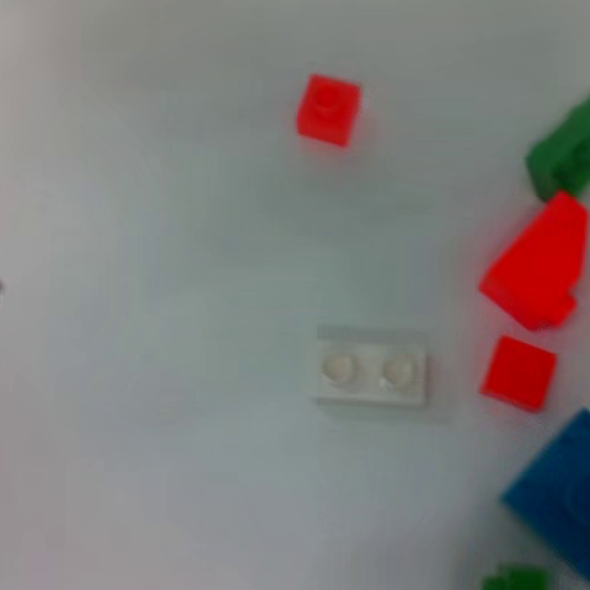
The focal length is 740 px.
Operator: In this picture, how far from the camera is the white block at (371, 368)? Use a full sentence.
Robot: From the lens, the white block at (371, 368) is about 0.201 meters away.
